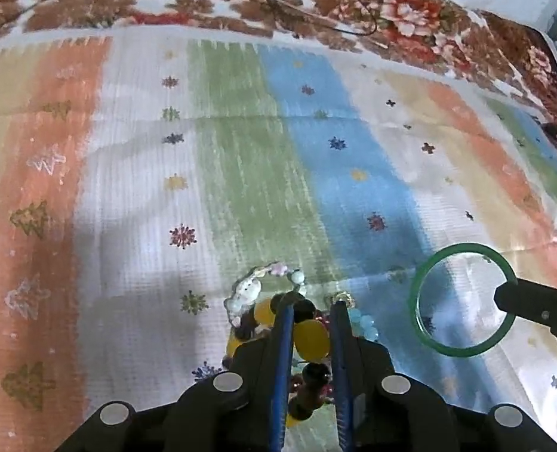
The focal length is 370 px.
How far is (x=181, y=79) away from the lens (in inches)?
16.73

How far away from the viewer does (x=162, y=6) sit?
534mm

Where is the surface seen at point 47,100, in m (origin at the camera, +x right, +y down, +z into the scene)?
(-0.268, -0.142, 0.343)

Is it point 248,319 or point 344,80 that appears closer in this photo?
point 248,319

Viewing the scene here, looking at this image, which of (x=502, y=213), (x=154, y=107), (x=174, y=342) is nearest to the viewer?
(x=174, y=342)

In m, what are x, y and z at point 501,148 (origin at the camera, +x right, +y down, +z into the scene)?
(0.401, -0.143, 0.567)

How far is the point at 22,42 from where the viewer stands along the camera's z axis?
0.394 m

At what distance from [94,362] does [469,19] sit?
1.131 meters

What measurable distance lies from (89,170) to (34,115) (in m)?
0.119

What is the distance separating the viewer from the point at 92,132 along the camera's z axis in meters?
0.334

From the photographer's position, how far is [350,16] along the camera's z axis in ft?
2.339

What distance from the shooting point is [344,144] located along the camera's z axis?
42.8 centimetres

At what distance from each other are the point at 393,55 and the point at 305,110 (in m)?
0.361

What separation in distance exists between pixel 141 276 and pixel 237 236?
8.9 cm

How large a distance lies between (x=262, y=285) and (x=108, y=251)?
12.6cm

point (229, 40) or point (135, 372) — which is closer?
point (135, 372)

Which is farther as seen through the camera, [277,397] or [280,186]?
[280,186]

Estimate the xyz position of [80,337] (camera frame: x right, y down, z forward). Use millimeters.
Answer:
(-139, 77, 222)

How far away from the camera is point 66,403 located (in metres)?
0.190

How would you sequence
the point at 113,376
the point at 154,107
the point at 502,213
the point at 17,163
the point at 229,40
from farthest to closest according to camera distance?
the point at 229,40 → the point at 502,213 → the point at 154,107 → the point at 17,163 → the point at 113,376

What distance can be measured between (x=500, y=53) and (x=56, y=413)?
1.257 meters

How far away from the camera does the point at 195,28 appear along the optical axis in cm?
51.0

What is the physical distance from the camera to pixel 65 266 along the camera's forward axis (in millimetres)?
248
